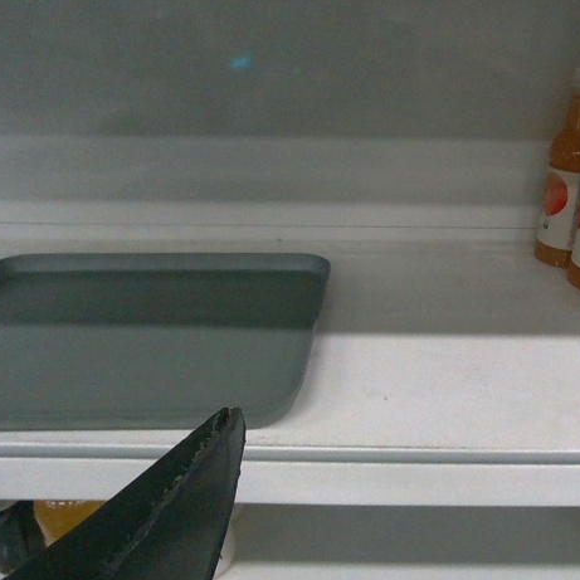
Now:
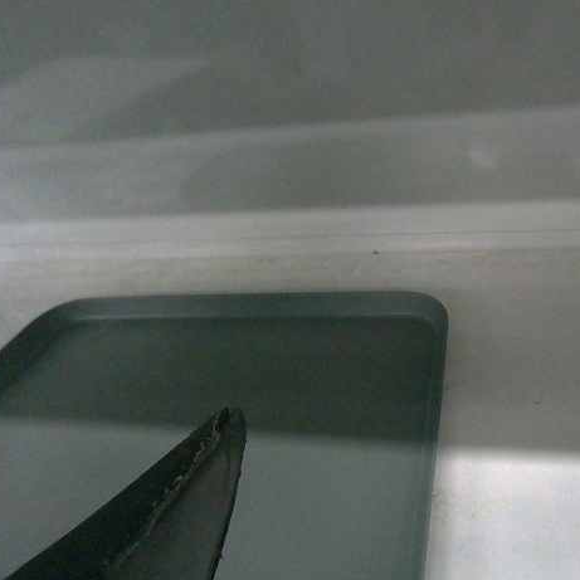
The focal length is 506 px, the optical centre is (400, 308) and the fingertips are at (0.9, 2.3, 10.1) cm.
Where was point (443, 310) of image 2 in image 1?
[327, 263]
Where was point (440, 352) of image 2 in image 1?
[323, 287]
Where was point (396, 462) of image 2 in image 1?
[285, 342]
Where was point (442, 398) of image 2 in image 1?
[321, 310]
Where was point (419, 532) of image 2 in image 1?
[301, 367]
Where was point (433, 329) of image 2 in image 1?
[318, 276]
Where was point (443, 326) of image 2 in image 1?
[326, 272]
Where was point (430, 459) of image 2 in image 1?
[310, 336]
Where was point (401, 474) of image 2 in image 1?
[288, 347]
